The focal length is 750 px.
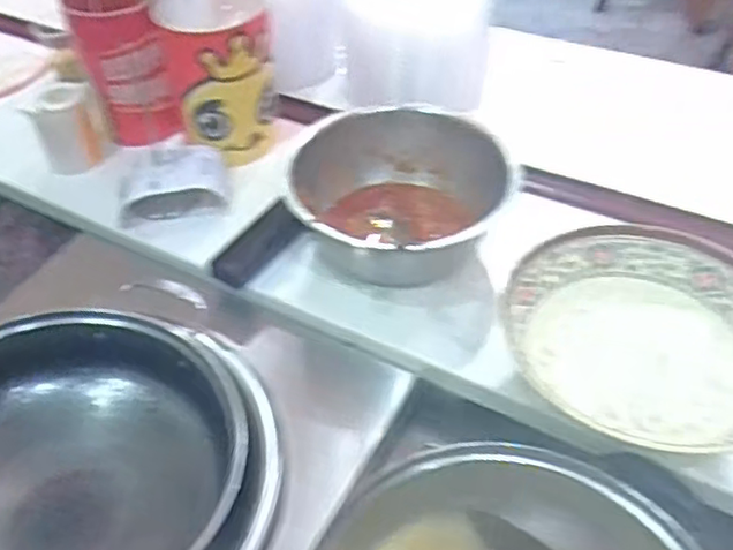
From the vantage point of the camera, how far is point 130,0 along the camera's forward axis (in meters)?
0.756

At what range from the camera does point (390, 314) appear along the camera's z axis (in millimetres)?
691

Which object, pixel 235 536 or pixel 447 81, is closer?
pixel 235 536

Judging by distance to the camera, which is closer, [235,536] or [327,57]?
[235,536]

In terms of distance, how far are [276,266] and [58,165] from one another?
30.9 centimetres

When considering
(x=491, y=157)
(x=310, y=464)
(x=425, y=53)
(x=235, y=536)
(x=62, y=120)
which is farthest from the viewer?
(x=425, y=53)

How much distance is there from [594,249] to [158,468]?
0.415 meters

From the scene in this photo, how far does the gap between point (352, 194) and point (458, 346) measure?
200mm

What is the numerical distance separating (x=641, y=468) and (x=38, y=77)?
868 mm

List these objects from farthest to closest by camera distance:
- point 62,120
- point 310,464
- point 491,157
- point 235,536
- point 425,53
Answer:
point 425,53 > point 62,120 > point 491,157 > point 310,464 > point 235,536

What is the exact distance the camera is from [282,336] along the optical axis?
69.9 centimetres

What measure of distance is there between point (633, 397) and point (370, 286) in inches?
9.68

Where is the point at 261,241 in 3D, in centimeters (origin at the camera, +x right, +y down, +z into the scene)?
(-10.5, -3.3, 73.7)

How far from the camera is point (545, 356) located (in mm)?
596

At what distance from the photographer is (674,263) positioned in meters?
0.644

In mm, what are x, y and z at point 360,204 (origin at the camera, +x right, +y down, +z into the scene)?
(-7, -71, 759)

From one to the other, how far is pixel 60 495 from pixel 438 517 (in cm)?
31.6

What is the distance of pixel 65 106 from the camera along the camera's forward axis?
0.797 metres

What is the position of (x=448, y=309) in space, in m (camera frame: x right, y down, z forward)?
(0.073, 0.031, 0.687)

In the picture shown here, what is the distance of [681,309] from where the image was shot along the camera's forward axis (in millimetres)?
634

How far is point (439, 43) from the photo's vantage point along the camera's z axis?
0.896 meters

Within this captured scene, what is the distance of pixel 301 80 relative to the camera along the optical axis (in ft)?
3.128

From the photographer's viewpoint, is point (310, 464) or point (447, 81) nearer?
point (310, 464)
